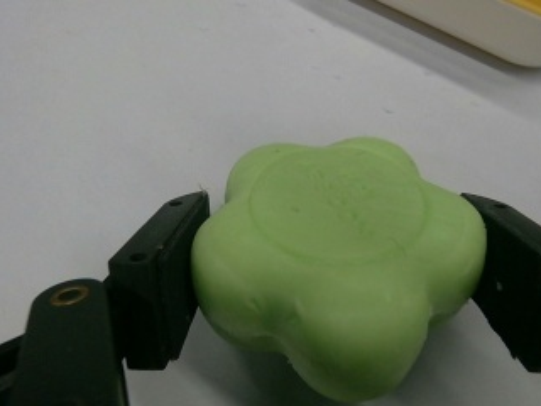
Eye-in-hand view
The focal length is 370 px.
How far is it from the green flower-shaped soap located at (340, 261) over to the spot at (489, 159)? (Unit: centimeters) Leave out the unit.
9.6
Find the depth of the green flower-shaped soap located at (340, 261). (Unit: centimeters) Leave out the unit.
6.3
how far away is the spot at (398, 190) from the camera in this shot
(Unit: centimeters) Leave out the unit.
7.3
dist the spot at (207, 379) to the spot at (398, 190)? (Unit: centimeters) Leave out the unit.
7.2
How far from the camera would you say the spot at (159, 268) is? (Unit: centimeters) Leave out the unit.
6.8
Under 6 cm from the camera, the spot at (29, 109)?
nope
